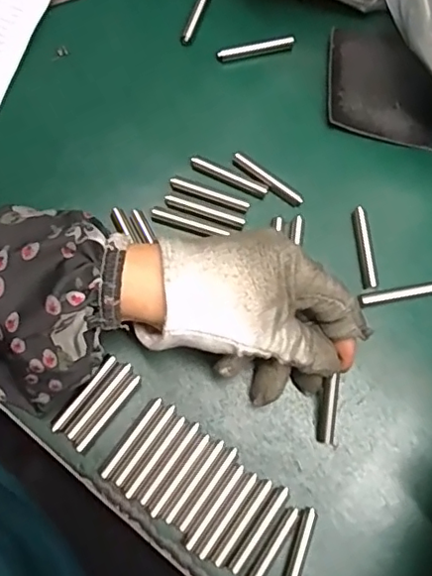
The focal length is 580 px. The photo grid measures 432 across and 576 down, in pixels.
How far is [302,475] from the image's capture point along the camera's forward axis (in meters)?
0.307

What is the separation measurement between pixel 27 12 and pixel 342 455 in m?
0.320

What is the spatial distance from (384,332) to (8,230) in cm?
20.6

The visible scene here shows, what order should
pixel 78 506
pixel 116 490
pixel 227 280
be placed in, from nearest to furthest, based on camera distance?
pixel 227 280 → pixel 116 490 → pixel 78 506

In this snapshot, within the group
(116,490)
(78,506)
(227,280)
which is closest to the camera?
(227,280)

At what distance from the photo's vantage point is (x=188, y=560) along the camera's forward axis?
0.294 metres

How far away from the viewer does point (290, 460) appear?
1.013 feet

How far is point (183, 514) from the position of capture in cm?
29.2

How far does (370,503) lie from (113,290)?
176 mm

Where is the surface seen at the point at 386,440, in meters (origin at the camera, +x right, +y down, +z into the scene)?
(0.092, 0.082, 0.312)

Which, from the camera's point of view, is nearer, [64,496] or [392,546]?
[392,546]

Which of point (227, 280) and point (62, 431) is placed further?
point (62, 431)

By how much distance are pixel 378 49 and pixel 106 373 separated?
0.261m

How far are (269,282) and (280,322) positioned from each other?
0.021m

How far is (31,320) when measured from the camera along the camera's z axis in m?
0.255

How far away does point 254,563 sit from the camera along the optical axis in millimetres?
293

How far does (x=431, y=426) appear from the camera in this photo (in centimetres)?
31.5

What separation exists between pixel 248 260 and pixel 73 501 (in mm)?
273

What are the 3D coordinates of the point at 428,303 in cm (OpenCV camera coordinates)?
(12.2, 0.9, 33.1)

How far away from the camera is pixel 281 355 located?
0.917 ft

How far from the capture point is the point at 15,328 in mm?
255

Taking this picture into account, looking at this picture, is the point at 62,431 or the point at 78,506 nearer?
the point at 62,431

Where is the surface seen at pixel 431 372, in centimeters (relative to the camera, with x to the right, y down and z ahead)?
(12.1, 4.7, 32.3)
